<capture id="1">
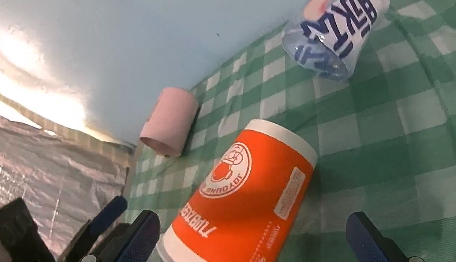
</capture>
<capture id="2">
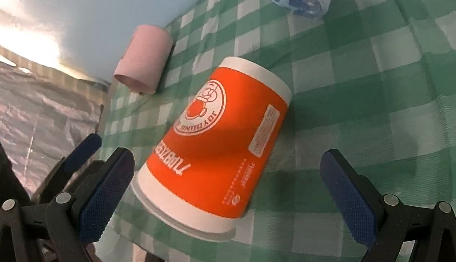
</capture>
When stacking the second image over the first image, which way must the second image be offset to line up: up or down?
down
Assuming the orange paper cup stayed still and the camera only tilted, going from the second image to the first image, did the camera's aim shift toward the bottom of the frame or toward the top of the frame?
toward the top of the frame
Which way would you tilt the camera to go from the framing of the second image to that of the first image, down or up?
up
